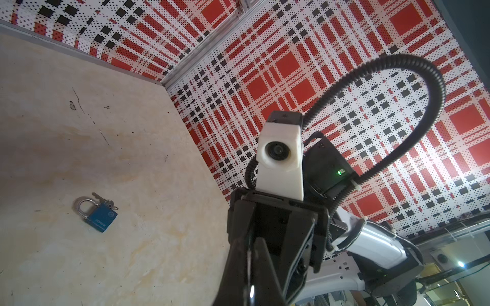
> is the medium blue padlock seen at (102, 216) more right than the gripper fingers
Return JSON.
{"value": false}
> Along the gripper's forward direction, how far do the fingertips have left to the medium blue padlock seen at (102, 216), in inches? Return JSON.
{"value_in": 6.7}
